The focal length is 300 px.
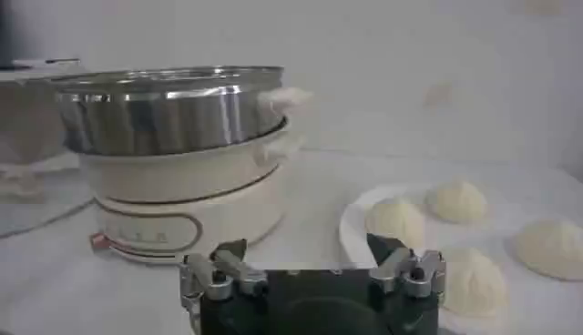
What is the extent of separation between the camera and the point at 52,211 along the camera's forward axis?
1.823ft

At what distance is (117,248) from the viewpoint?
376mm

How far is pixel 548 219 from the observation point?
39.9 cm

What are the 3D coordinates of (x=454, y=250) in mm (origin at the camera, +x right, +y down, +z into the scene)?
(192, 94, 352)

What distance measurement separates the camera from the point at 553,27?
1.838 ft

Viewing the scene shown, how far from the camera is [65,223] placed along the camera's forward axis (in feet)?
1.717

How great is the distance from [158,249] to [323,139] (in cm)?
50.5

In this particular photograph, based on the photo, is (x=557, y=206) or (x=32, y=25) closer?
(x=557, y=206)

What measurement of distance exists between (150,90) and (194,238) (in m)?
0.169

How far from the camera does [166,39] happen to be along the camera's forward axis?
0.779m

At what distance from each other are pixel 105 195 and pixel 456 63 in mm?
682

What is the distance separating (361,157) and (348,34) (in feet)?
0.921

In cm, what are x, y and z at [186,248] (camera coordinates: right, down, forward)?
(-12.7, 9.1, 34.9)

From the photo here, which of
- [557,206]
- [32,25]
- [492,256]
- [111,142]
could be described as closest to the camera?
[111,142]

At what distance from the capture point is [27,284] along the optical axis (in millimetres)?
381

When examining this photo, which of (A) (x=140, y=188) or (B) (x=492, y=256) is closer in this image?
(A) (x=140, y=188)

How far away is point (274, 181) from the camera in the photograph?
1.326 ft

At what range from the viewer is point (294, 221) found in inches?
18.69

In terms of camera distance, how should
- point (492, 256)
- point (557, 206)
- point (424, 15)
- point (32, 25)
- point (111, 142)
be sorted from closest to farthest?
point (111, 142) < point (492, 256) < point (557, 206) < point (424, 15) < point (32, 25)

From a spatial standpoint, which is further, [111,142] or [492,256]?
[492,256]

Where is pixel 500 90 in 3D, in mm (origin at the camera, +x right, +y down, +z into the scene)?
(441, -173, 626)

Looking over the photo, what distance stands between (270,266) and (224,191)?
11.6 cm

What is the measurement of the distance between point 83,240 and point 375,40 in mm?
672
